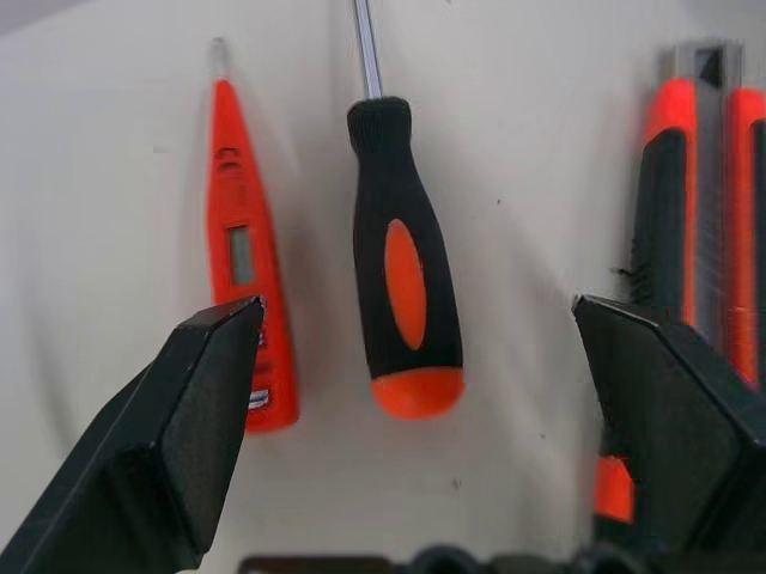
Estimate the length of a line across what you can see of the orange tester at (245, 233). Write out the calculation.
Real size ≈ 1.5 cm
Edges: (208, 240), (272, 229)
Size in the image = √((272 − 208)² + (240 − 229)²) = 65 px
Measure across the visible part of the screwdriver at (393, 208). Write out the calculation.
Real size ≈ 1.8 cm
Edges: (354, 214), (430, 203)
Size in the image = √((430 − 354)² + (214 − 203)²) = 77 px
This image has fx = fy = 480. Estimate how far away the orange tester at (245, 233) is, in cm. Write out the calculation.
Distance from the camera = focal length × real size / size in the image = 480 × 1.5 / 65 = 11.1 cm
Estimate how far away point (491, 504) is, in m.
0.105
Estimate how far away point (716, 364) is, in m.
0.068
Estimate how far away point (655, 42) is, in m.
0.124
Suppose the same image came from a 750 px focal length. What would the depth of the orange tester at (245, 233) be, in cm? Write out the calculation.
Distance from the camera = focal length × real size / size in the image = 750 × 1.5 / 65 = 17.3 cm
